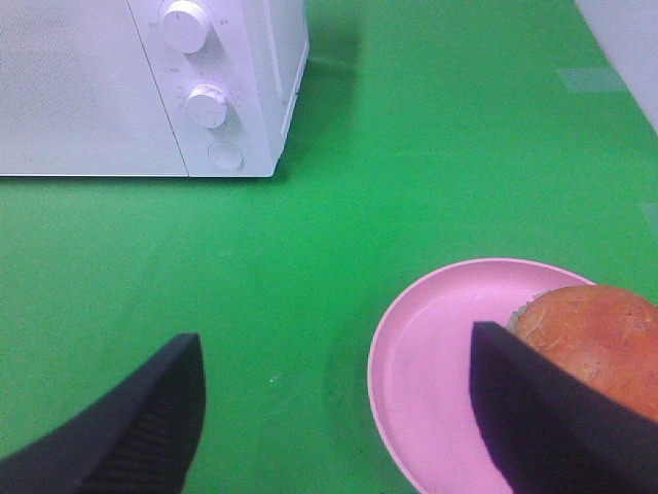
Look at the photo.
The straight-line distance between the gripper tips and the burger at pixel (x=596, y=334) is 22cm.
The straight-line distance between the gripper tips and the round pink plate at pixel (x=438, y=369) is 29cm.
